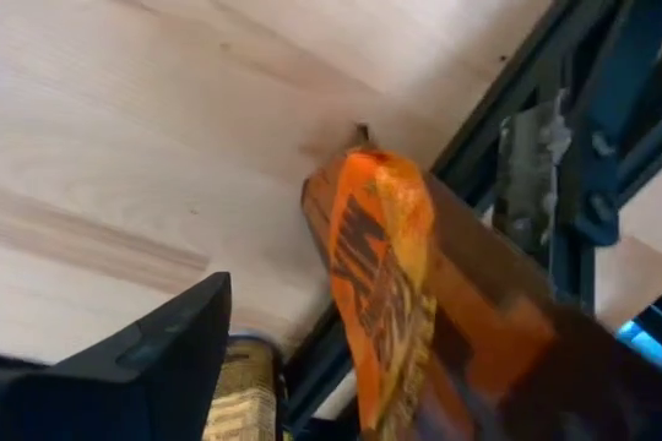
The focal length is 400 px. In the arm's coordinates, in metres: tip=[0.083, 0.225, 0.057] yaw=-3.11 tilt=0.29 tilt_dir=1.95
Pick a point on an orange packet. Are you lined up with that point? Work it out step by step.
Orange packet: pixel (397, 282)
Spot straight below the gripper: (309, 181)
Error right in the image ≈ 0.014 m
Error up in the image ≈ 0.009 m, ignoring height (the point only appears below the landing spot because of the viewpoint)
Image right, in the arm's axes = (cos(yaw), sin(yaw)) = (cos(-3.11), sin(-3.11)) = (-1.000, -0.032)
Image up, in the arm's axes = (-sin(yaw), cos(yaw)) = (0.032, -1.000)
Move = error right * image right + error up * image up = 0.014 * (-1.000, -0.032) + 0.009 * (0.032, -1.000) = (-0.014, -0.009) m
Target = tip + move = (0.083, 0.225) + (-0.014, -0.009) = (0.069, 0.216) m
Length of the move = sqrt((-0.014)^2 + (-0.009)^2) = 0.017 m
Lined up (within 0.02 m)? 0.017 < 0.02, so yes
